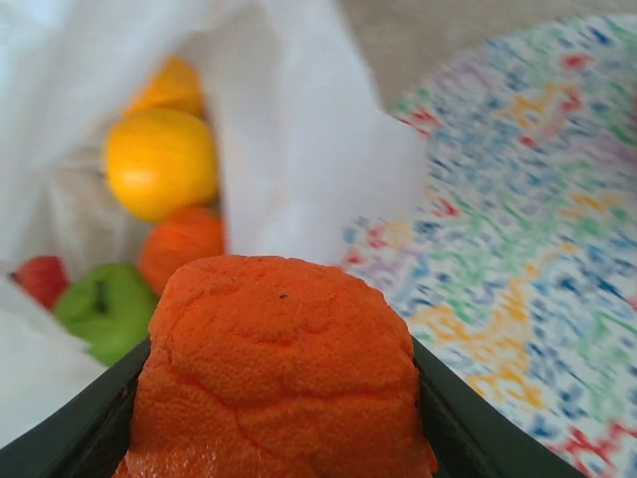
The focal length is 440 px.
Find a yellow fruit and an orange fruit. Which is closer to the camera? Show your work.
Yellow fruit: at (161, 159), depth ≈ 27.5 cm
Orange fruit: at (281, 374), depth ≈ 7.3 cm
Comparison: 7.3 < 27.5
Closer: orange fruit
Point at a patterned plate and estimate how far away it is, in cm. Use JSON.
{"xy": [511, 276], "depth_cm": 22.8}
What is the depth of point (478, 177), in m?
0.248
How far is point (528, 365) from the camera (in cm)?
21.4
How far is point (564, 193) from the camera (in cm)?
22.8
